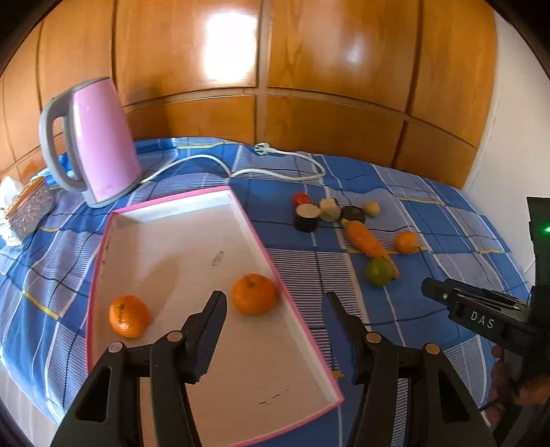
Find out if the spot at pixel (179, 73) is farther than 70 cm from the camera no
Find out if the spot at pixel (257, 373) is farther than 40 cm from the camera no
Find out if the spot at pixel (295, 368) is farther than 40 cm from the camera no
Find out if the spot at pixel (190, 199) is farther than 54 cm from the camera no
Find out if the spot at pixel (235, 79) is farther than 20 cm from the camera yes
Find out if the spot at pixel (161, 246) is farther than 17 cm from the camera yes
